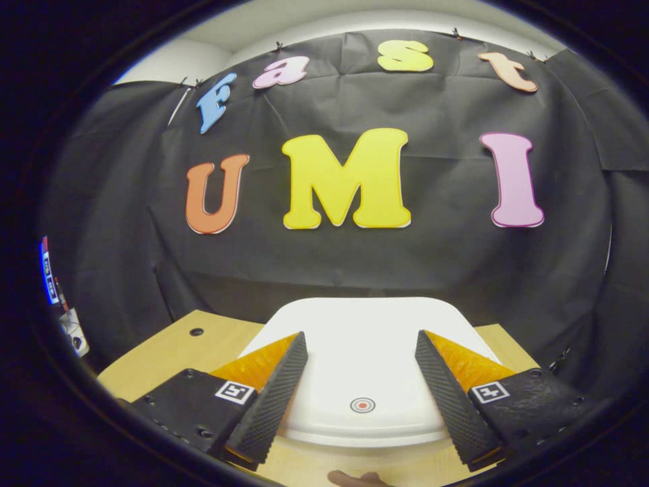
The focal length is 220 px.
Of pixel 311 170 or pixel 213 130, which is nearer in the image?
pixel 311 170

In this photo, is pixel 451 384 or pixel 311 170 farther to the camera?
pixel 311 170

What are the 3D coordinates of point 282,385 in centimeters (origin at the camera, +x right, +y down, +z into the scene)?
(-2.7, 8.6, 9.2)

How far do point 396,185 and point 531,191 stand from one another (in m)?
0.38

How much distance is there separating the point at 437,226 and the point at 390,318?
372mm

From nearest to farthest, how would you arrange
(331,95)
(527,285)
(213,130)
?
(527,285), (331,95), (213,130)

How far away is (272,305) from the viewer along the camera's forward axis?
662 millimetres

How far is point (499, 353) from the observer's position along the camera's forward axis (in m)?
0.35

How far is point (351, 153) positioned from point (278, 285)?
0.47 meters

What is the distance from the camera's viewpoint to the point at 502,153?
1.208 feet

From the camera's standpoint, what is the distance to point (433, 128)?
0.45 m

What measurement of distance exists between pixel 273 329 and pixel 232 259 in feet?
1.77

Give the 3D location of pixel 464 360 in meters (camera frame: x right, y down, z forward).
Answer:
(0.076, 0.076, 0.086)

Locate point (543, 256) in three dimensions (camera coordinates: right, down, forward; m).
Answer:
(0.607, 0.036, 0.369)

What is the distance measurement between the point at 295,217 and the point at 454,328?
20.22 inches

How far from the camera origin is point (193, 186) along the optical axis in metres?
0.70

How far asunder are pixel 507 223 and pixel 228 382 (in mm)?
610

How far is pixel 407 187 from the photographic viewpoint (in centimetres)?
49.6

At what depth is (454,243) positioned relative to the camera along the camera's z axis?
469mm

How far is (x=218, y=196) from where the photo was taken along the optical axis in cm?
67.1

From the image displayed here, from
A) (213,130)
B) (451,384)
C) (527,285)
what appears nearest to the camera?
(451,384)

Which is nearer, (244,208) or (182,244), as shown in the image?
(244,208)

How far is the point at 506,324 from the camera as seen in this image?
1.480 ft
